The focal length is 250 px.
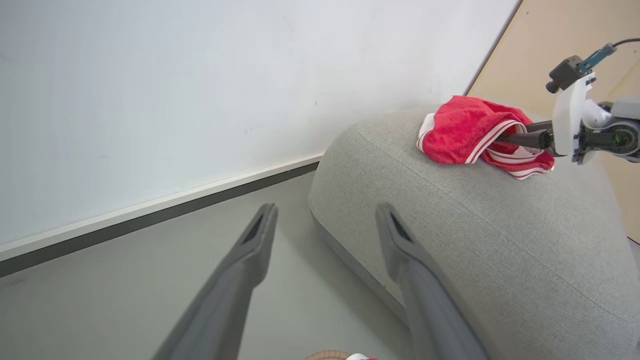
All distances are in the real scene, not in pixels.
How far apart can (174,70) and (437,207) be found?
0.49 meters

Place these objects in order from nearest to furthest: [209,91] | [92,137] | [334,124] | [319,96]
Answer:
[92,137]
[209,91]
[319,96]
[334,124]

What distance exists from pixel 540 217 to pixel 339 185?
32.3cm

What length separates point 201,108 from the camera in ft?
1.57

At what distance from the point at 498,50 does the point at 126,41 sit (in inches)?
63.43

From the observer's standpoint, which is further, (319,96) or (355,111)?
(355,111)

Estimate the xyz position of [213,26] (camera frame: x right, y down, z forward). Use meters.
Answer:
(-0.182, -0.280, 0.403)

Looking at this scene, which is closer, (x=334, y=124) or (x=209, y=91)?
(x=209, y=91)

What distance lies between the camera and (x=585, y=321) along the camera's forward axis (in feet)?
0.93

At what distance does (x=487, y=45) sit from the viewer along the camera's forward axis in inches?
49.81

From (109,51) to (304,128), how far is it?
469 millimetres

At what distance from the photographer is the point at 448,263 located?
36.9cm

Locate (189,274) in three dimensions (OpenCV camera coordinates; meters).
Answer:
(-0.273, 0.175, 0.501)

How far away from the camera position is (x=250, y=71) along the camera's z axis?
499 mm

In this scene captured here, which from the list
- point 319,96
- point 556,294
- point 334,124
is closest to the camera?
point 556,294

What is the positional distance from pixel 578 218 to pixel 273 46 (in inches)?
24.53

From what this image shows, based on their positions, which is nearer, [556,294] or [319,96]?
[556,294]

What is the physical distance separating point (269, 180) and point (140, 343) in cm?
49.3

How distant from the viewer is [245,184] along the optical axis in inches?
27.48

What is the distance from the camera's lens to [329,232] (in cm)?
54.6

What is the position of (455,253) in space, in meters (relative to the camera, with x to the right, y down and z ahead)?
(0.204, 0.094, 0.362)

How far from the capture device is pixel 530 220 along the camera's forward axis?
345 mm

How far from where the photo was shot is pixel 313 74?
0.62 m
